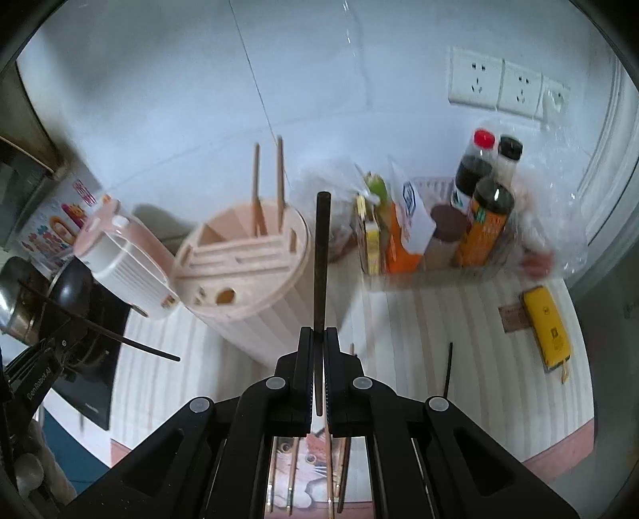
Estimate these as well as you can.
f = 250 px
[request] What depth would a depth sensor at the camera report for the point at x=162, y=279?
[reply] 39 cm
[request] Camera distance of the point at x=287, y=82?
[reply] 25 cm
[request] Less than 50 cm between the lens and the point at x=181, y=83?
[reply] yes
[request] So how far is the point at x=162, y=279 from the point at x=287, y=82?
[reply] 39 cm
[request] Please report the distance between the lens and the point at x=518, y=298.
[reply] 33 cm
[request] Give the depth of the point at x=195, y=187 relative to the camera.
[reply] 39 cm
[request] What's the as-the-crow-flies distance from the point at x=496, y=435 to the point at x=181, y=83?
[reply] 67 cm
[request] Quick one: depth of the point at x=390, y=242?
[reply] 35 cm
